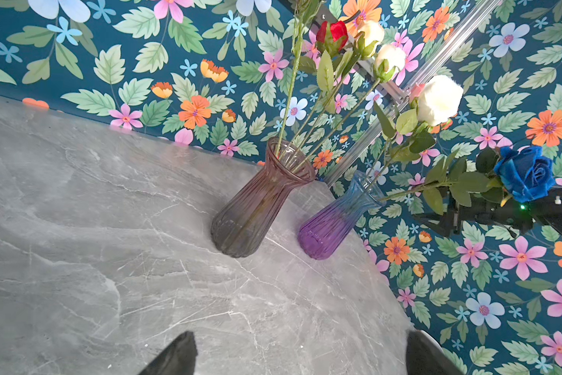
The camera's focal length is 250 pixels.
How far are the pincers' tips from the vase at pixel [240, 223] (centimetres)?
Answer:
That's about 38.0 centimetres.
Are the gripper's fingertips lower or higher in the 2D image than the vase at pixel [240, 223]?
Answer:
The gripper's fingertips are lower in the 2D image.
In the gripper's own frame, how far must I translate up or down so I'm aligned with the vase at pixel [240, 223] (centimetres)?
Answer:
It's 15.2 centimetres down in the gripper's frame.
